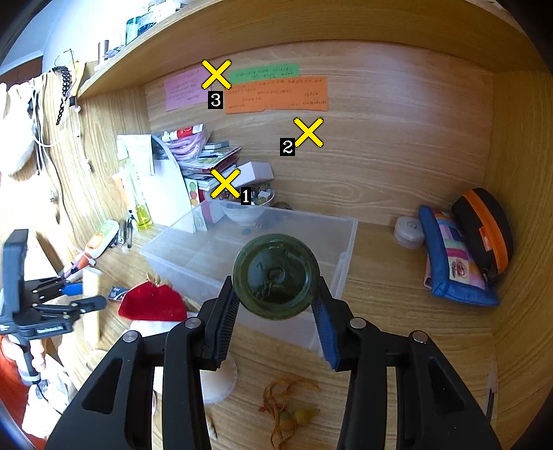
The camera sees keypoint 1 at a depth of 0.392 m.
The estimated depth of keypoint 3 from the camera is 0.341 m.
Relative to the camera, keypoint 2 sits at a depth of 0.353 m.
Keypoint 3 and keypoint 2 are 0.229 m apart.
